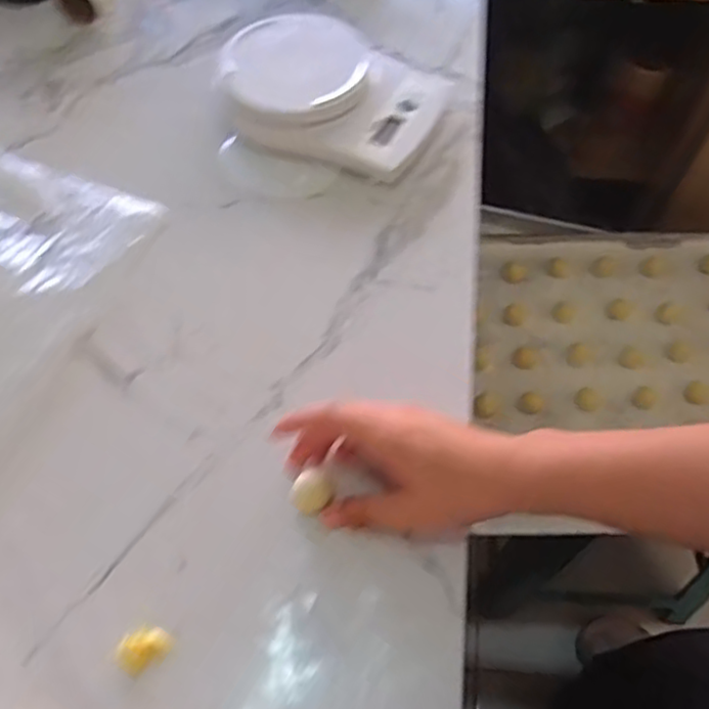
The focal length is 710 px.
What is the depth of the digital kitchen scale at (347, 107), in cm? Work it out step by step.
Opposite edges: (224, 44), (426, 146)
Physical size ≈ 19.3 cm
Size in pixels = √((426 − 224)² + (146 − 44)²) = 226 px
Distance = focal length × physical size ÷ size in pixels = 710 × 19.3 ÷ 226 = 60.6 cm
